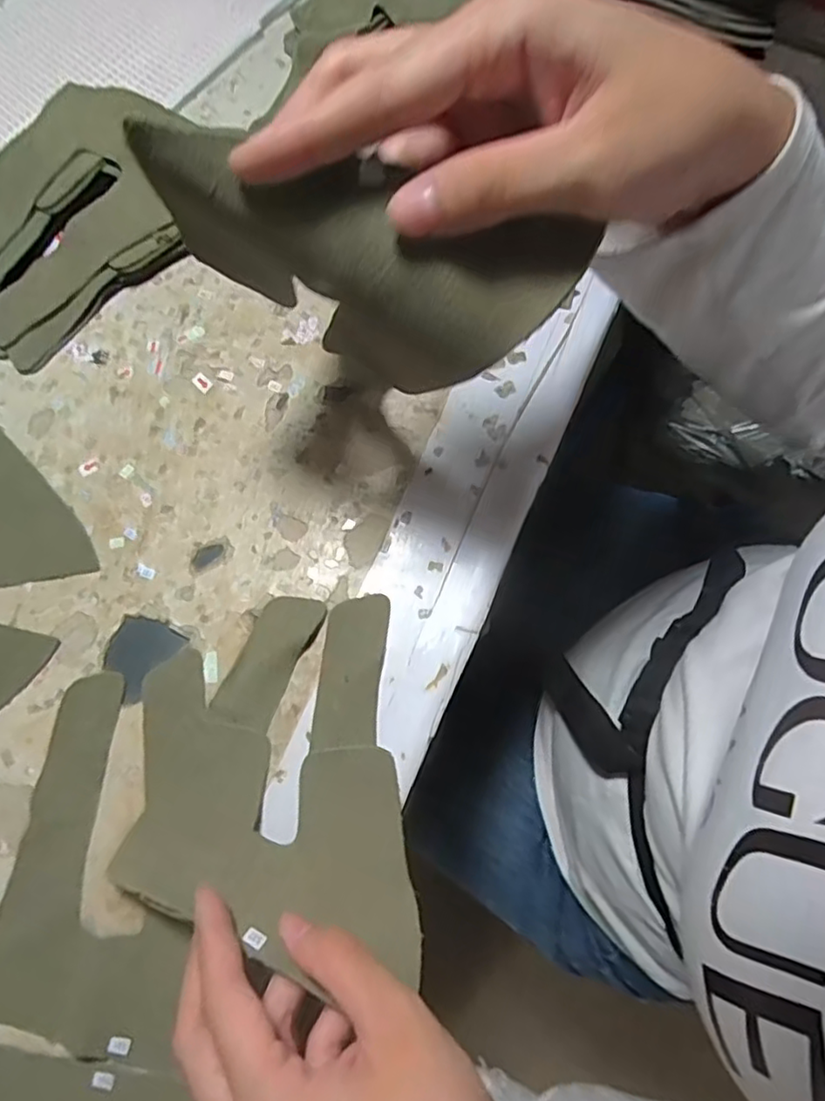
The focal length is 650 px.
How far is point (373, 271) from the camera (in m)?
0.19
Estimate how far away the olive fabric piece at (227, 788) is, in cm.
27.9
